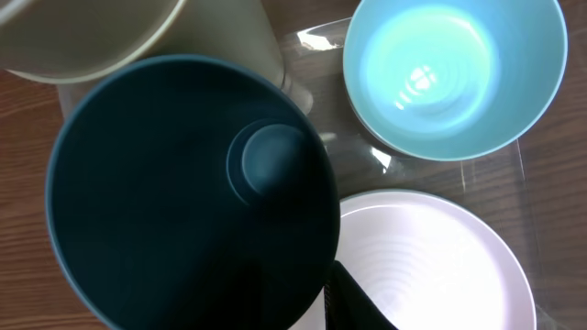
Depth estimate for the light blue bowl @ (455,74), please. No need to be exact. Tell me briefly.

About 8 in.

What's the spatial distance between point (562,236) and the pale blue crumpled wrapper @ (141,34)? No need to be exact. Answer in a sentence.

I can't find the pale blue crumpled wrapper in this picture.

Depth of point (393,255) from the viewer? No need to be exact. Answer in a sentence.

Point (393,255) sits about 9 in away.

